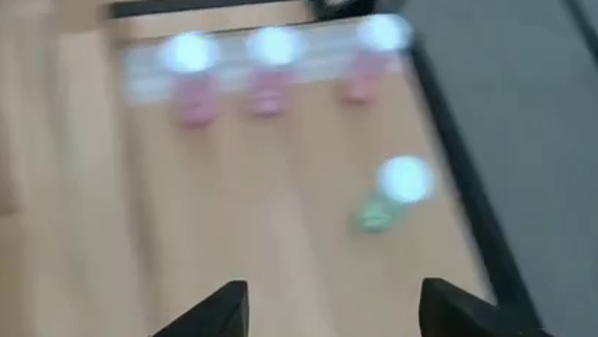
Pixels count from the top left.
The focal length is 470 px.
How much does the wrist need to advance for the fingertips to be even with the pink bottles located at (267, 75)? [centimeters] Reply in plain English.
For the fingertips to be even with the pink bottles located at (267, 75), the arm must advance 18.4 centimeters.

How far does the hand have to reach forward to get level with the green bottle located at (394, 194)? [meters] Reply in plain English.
Along the gripper's pointing direction, the green bottle located at (394, 194) lies ahead of the fingertips by 0.135 meters.

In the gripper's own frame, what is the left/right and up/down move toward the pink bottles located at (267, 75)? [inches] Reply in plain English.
To center the pink bottles located at (267, 75) on the tool axis, the gripper moves 1.0 inches left and 1.5 inches up.

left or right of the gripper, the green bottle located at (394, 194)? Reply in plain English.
Measured against the claw, the green bottle located at (394, 194) lies right.

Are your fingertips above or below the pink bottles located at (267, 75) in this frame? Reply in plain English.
In the frame, the fingertips are below the pink bottles located at (267, 75).

